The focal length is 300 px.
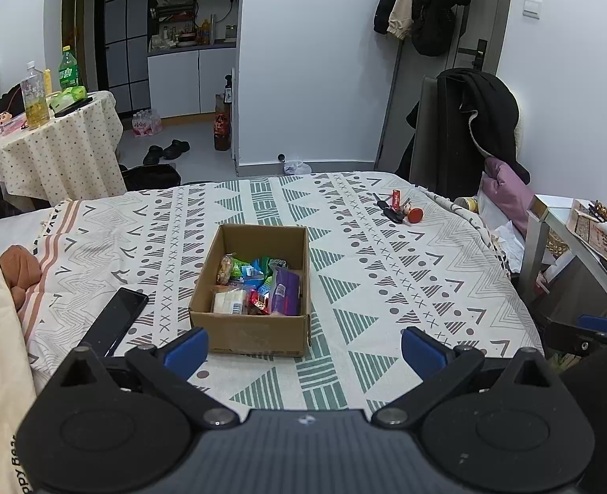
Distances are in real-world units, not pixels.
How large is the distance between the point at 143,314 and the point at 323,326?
1.033ft

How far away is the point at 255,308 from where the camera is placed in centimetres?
42.1

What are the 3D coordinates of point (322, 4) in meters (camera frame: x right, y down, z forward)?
(0.100, -1.324, 1.211)

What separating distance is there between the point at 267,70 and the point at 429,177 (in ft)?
3.584

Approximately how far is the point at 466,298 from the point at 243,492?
1.989 ft

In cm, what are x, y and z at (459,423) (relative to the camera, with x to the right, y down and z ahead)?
(3.5, 3.9, 5.0)

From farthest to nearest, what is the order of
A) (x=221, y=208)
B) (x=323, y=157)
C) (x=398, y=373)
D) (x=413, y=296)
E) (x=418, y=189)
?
(x=323, y=157)
(x=418, y=189)
(x=221, y=208)
(x=413, y=296)
(x=398, y=373)

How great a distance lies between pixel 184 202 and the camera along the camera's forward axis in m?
0.738

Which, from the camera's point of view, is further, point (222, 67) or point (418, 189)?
point (222, 67)

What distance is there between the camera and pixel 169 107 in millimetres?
2430

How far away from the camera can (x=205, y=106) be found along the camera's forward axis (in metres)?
2.526

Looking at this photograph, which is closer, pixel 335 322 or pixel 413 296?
pixel 335 322

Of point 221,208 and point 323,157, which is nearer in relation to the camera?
point 221,208

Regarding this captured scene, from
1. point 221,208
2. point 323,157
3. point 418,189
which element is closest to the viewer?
point 221,208

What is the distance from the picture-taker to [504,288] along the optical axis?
530 mm

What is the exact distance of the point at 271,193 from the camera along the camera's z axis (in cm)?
79.0

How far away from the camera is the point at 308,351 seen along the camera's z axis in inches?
17.01

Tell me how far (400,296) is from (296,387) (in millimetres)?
265

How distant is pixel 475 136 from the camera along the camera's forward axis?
0.836m

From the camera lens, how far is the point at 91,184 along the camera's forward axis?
82.5 centimetres

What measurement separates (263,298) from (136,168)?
124.1 cm

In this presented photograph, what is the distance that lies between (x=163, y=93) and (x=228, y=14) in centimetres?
110.3

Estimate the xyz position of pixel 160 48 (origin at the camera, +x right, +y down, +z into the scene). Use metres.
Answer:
(-1.336, -1.880, 2.081)
